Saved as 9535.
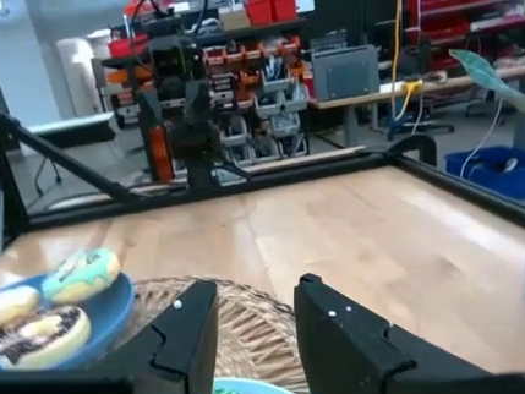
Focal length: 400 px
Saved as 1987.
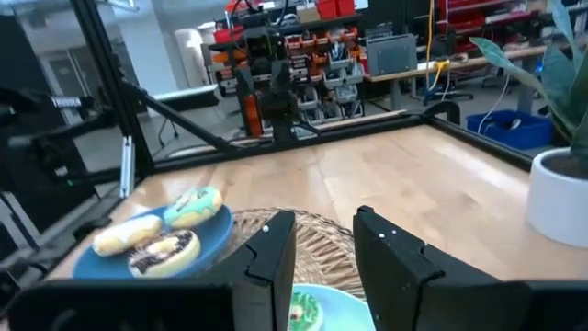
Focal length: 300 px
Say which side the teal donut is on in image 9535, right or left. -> Left
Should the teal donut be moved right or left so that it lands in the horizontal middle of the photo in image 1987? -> Right
